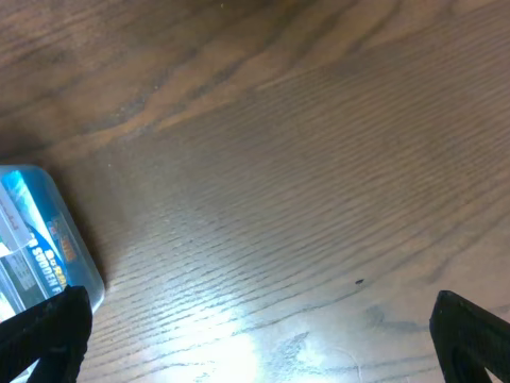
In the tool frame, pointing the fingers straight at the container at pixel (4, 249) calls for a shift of 146 mm left and 40 mm down.
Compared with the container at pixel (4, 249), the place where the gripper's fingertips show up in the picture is lower.
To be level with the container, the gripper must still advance 90 mm.
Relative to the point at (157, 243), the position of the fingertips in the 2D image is lower.
